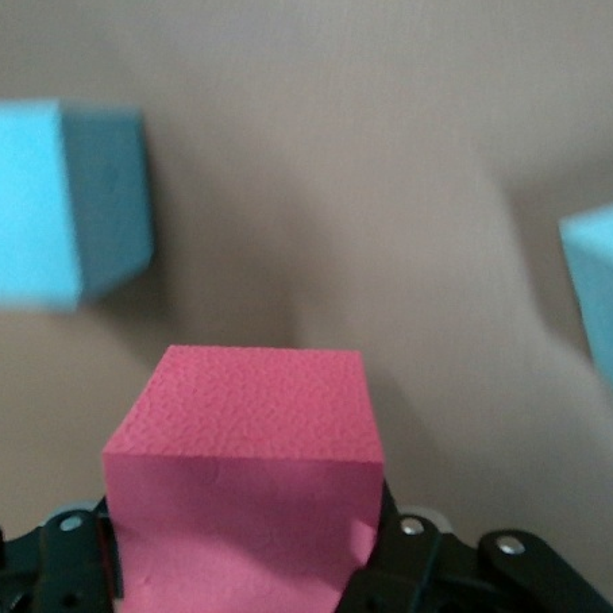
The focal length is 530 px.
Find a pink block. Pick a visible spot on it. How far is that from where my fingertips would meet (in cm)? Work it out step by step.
Where the fingertips would meet: at (257, 492), depth ≈ 16.4 cm
Pink block: at (242, 465), depth ≈ 11.0 cm
Forward = object depth - fingertip depth = 11.0 - 16.4 = -5.4 cm
Right of the fingertips ≈ 0.0 cm
Down from the fingertips ≈ -2.6 cm
Total distance = √(forward² + right² + down²) = √((-5.4)² + 0.0² + (-2.6)²) = 6.0 cm
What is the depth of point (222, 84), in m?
0.197
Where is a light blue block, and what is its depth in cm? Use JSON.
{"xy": [18, 200], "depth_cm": 15.8}
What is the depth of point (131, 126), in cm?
19.8
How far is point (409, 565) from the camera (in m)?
0.099
